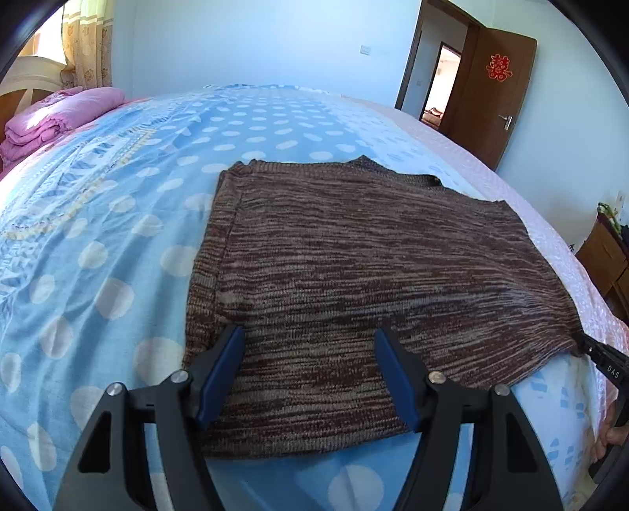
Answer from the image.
<question>Need the farther of the surface at (489, 380) and the surface at (342, 218) from the camera.</question>
<answer>the surface at (342, 218)</answer>
<question>From the camera, how far is the surface at (472, 252)?</question>
<answer>roughly 0.182 metres</answer>
<question>Give the depth of the surface at (403, 250) relative to the camera.</question>
<answer>roughly 0.168 metres</answer>
<question>Can you tell how far the surface at (241, 434) is from the camera?</question>
<answer>roughly 0.081 metres</answer>
<question>Is the surface at (398, 449) less than 0.04 metres from the camera? Answer yes or no.</question>
<answer>no</answer>
<question>how far away is the surface at (466, 322) from the camera in this shot</question>
<answer>roughly 0.136 metres</answer>
